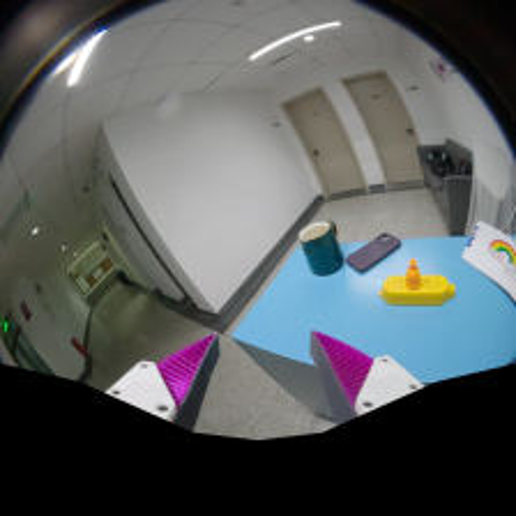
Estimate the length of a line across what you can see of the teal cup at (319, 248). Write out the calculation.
Physical size ≈ 8.4 cm
Opposite edges: (304, 252), (336, 245)
Apparent size = √((336 - 304)² + (252 - 245)²) = 33 px
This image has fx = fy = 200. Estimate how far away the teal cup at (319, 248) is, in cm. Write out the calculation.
Depth = focal length × physical size / apparent size = 200 × 8.4 / 33 = 50.9 cm
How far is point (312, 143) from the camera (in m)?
3.280
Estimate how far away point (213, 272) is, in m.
2.018
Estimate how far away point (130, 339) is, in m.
2.451
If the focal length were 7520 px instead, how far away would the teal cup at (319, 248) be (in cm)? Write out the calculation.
Depth = focal length × physical size / apparent size = 7520 × 8.4 / 33 = 1914.2 cm
